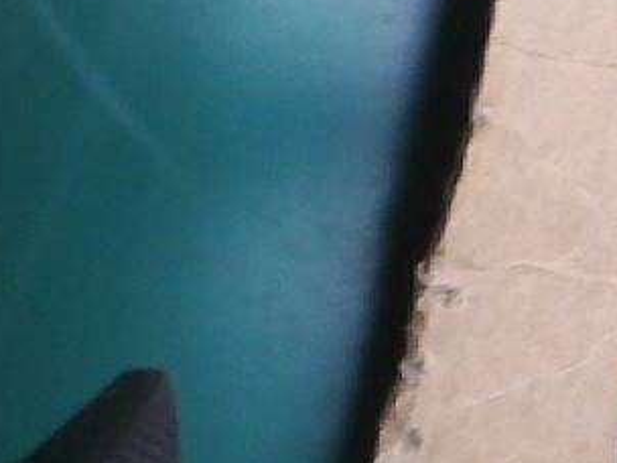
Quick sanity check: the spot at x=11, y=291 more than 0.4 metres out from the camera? No
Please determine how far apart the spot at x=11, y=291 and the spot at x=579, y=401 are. 0.117 metres
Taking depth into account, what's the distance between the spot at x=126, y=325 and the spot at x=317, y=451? 0.047 metres
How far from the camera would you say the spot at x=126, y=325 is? 0.193 metres
